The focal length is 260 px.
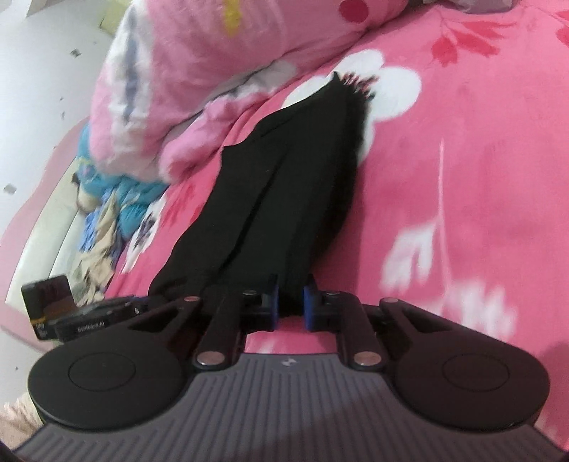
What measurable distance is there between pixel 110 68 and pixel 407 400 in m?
0.661

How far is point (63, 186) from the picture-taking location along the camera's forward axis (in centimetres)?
102.6

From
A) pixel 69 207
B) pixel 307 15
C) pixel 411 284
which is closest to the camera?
pixel 411 284

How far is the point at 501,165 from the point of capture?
0.133 metres

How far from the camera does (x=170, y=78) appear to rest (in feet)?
1.395

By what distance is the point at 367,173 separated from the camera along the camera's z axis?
0.215m

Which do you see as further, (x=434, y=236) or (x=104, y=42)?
(x=104, y=42)

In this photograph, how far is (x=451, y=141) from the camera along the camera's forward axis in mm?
171

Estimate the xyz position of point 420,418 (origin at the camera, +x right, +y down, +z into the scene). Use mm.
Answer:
(24, 37, 34)

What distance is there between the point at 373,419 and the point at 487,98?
9.44 inches

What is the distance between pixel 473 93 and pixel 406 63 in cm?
11.3

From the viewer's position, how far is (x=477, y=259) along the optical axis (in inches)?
4.77

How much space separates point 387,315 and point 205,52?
48.5 centimetres

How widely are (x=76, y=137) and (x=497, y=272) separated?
1.792 meters

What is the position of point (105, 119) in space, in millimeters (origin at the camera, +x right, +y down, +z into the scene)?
(-424, -224, 475)

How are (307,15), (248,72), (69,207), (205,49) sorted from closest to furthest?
(307,15) → (205,49) → (248,72) → (69,207)

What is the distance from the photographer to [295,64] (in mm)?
405

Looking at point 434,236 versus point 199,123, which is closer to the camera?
point 434,236

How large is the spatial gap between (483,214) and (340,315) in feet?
0.390

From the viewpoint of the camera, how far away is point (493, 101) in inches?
6.10

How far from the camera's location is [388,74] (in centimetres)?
26.6

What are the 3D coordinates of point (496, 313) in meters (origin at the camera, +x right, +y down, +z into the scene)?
(0.108, 0.050, 0.098)

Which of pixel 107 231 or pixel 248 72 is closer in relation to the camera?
pixel 248 72
